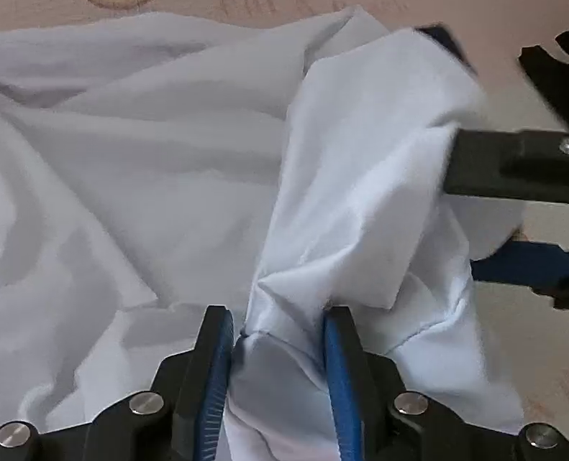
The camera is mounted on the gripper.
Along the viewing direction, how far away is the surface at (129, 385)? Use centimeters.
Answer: About 15.1 cm.
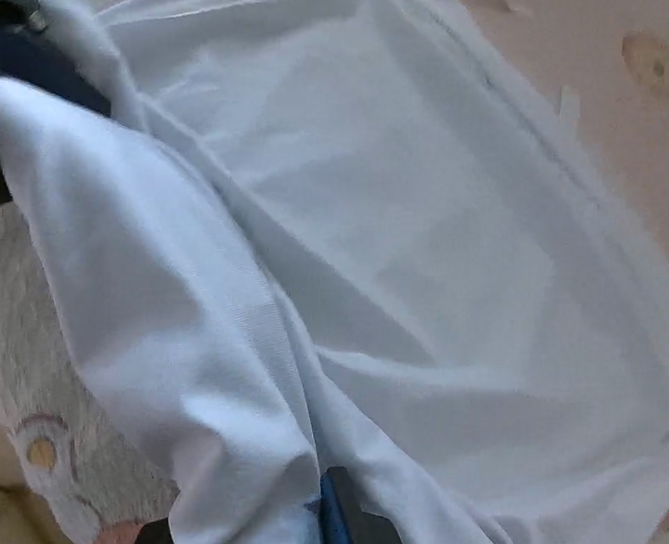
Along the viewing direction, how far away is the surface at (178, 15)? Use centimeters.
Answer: About 18.5 cm.
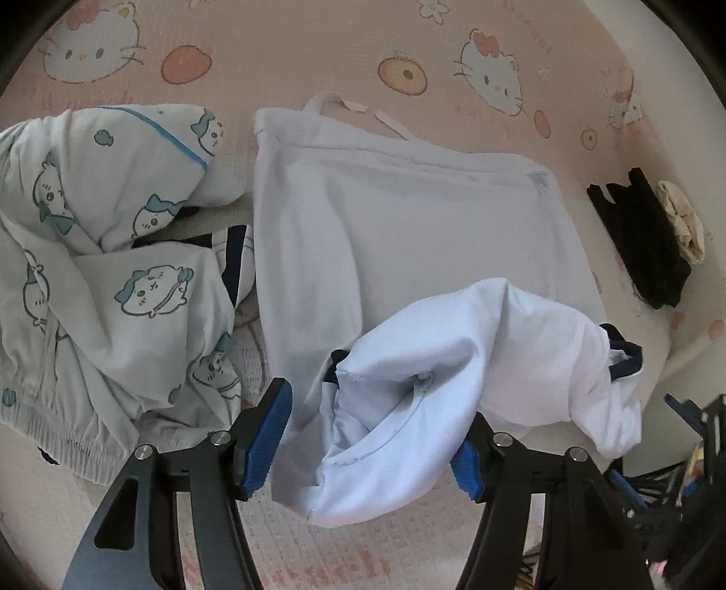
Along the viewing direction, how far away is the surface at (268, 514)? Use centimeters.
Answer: About 12.6 cm.
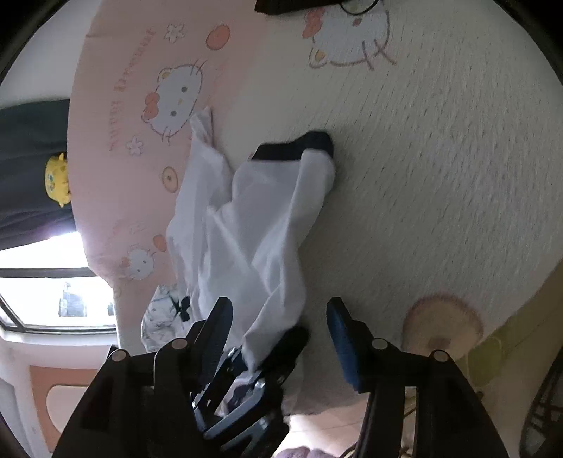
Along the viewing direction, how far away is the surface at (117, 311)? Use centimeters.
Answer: About 59.1 cm.
